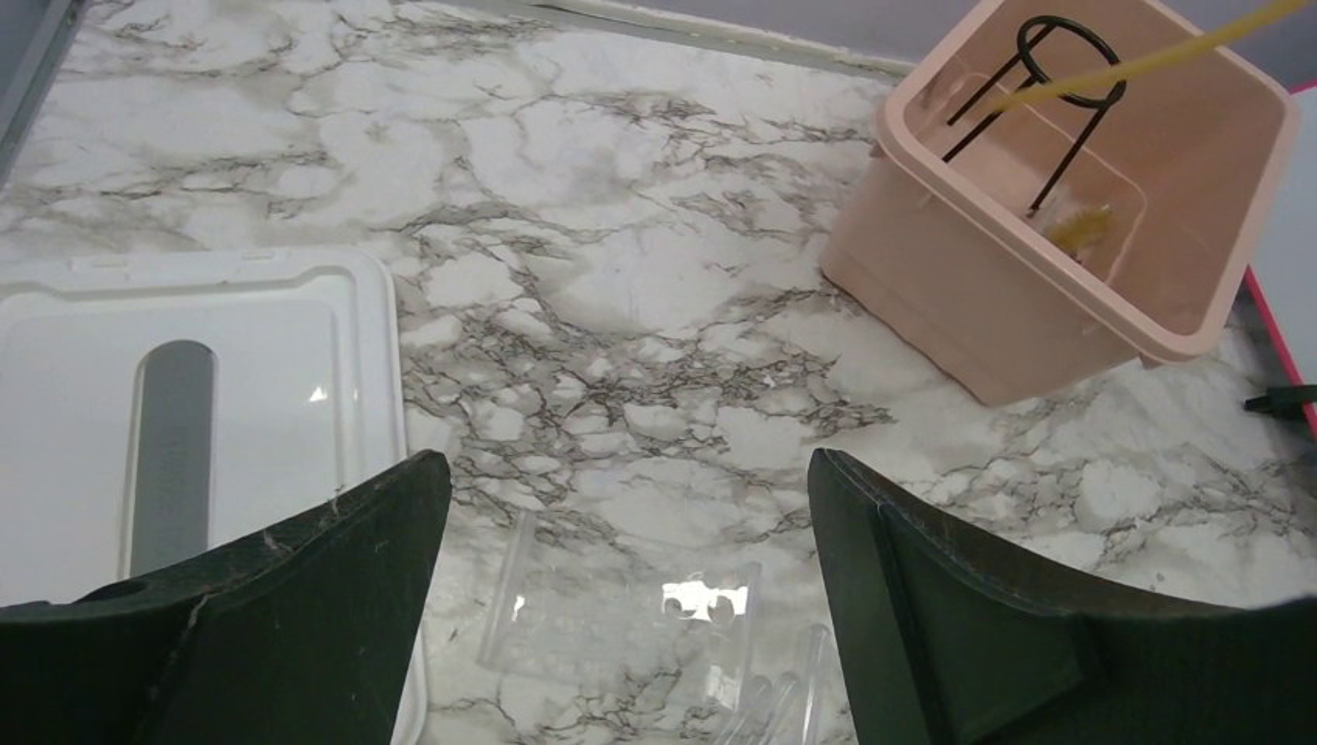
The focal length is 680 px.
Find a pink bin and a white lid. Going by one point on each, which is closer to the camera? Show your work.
Pink bin: at (1027, 318), depth ≈ 38.5 cm
White lid: at (244, 418), depth ≈ 34.7 cm
Compare the depths: 34.7 < 38.5
Closer: white lid
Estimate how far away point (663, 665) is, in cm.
35.9
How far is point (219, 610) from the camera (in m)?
0.07
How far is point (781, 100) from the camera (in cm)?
55.8
